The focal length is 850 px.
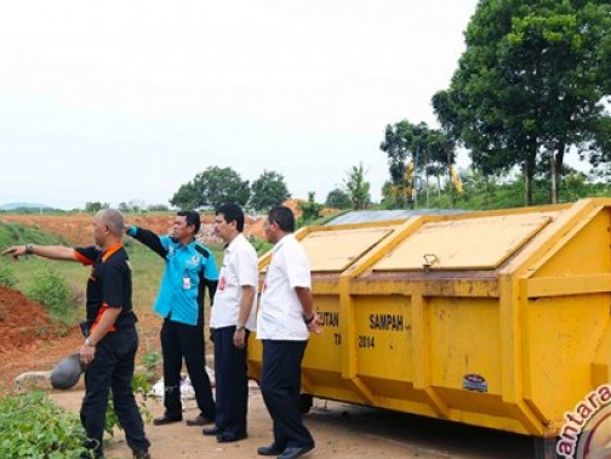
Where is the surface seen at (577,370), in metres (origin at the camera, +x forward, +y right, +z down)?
(5.34, 1.71, 0.89)

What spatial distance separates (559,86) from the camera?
86.5 ft

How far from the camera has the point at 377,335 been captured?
6.25 metres

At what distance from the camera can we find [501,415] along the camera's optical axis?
537cm

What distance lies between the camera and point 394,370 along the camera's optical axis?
608 centimetres

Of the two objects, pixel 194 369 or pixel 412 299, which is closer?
pixel 412 299

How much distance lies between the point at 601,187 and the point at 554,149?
2.15 metres

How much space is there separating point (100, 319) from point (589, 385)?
3.21 metres

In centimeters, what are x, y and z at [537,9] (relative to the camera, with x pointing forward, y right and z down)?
(2719, 736, -698)

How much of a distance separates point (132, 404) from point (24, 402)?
0.97m

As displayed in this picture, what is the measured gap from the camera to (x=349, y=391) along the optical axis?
671 centimetres

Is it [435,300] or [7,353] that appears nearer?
[435,300]

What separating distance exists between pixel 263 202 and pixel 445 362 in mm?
55096

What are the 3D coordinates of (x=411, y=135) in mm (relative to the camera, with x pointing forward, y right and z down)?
(44646, 5560, -4924)

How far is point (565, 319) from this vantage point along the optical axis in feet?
17.5

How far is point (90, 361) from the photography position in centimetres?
566

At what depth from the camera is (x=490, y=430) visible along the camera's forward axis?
23.1ft

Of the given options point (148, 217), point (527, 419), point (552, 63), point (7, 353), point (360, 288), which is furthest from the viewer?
point (148, 217)

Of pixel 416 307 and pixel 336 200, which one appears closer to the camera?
pixel 416 307

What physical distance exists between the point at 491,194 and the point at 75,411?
28412mm

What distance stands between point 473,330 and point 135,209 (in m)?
59.3

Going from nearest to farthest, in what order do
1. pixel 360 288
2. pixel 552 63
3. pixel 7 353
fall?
1. pixel 360 288
2. pixel 7 353
3. pixel 552 63

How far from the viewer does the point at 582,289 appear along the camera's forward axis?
5.37 meters
